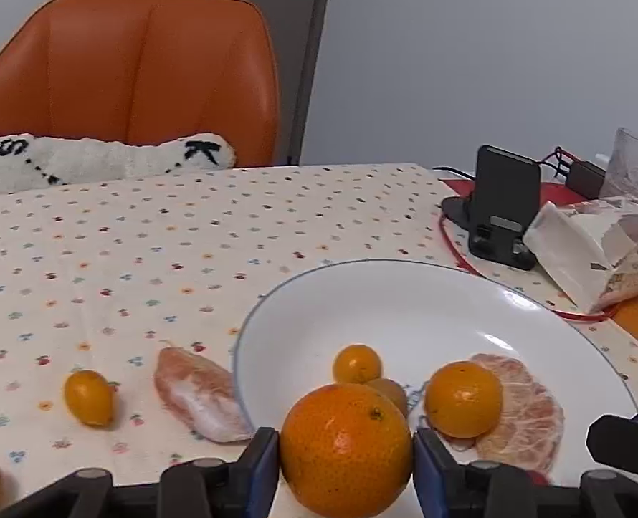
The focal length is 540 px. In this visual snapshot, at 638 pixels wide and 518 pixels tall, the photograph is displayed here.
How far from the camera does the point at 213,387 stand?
0.235 m

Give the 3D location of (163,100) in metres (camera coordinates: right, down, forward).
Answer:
(-0.231, -0.237, 0.743)

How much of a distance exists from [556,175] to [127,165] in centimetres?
61.3

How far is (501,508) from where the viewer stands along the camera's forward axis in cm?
7.8

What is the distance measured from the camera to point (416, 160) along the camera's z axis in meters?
1.383

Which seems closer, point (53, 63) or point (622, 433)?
point (622, 433)

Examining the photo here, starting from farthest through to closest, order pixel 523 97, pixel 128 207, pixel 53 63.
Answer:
pixel 523 97 > pixel 53 63 > pixel 128 207

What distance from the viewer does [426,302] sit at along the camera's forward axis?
12.50 inches

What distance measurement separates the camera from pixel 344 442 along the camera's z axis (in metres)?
0.131

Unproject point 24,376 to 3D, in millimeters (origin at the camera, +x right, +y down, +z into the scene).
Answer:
(-156, 58, 245)

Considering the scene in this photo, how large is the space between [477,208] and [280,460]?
1.183ft

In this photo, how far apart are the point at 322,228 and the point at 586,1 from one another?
819 mm

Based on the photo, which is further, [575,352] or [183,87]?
[183,87]

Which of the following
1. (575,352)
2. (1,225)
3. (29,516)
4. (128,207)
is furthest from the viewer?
(128,207)

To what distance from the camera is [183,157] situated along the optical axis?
0.672m

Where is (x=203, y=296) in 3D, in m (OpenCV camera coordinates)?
(-0.072, 0.023, 0.328)

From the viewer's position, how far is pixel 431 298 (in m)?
0.318

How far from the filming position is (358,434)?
0.133 m

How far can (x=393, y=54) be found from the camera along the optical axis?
1.411 metres

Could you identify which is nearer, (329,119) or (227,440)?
(227,440)

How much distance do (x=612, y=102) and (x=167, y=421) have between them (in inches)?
37.06

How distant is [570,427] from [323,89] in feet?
5.450

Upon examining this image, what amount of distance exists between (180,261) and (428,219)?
9.45 inches
